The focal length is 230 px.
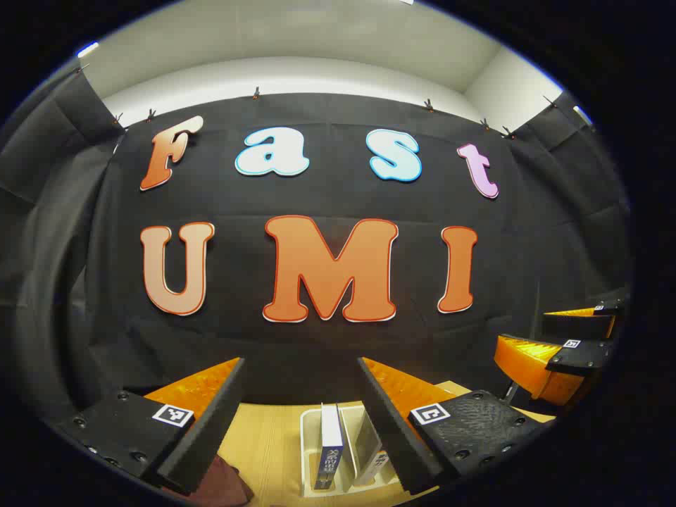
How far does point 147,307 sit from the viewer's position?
492mm

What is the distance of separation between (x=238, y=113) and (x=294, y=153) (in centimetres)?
29.1

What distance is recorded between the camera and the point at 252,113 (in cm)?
58.0

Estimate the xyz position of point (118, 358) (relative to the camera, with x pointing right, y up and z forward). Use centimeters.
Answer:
(-78.9, -45.2, 43.8)

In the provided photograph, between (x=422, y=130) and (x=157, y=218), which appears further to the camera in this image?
(x=422, y=130)

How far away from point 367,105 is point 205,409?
35.88 inches

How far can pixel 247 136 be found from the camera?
1.874 ft

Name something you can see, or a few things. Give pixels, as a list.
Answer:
- white wall [284,77]
- light wooden table [270,443]

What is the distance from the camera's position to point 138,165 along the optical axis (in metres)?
0.501

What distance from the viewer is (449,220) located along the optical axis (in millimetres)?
620

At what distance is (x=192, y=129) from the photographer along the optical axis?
54.1 cm

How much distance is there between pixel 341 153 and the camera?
610 mm

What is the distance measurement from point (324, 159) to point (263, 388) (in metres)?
0.802

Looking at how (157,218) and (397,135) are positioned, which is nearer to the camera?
(157,218)

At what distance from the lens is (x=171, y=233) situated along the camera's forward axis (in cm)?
52.0

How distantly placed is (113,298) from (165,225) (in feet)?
1.252

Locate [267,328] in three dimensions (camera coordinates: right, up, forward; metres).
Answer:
(-0.184, -0.233, 0.558)
